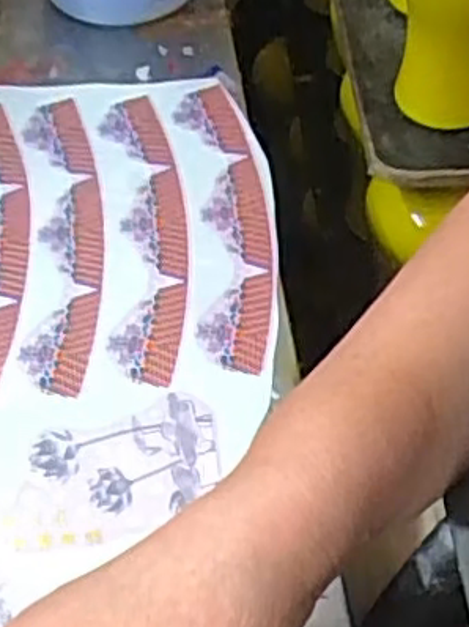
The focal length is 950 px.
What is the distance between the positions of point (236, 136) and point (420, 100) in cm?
16.9

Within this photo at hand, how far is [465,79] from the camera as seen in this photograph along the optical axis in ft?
2.123

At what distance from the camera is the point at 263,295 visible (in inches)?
18.79

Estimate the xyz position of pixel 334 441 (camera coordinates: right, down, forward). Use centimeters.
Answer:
(2.9, 3.8, 27.5)

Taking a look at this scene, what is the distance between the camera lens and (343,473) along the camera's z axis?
0.884 ft

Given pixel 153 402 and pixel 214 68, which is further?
pixel 214 68

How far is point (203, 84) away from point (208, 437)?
0.804 feet

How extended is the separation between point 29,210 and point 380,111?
26.8 centimetres

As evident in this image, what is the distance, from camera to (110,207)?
0.519 m

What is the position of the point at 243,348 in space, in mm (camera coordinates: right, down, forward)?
(4, 18, 455)

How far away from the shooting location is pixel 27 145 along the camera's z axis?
55.0 centimetres

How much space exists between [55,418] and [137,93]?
0.759ft

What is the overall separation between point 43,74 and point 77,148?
70mm

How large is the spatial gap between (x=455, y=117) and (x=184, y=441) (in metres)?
0.363

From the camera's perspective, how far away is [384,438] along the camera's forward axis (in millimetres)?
282

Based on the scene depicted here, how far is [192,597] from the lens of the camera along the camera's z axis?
243mm

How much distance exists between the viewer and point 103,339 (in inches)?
18.03

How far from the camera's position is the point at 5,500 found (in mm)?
405

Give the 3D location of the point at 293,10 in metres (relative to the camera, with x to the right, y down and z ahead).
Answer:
(0.071, -0.362, 1.202)
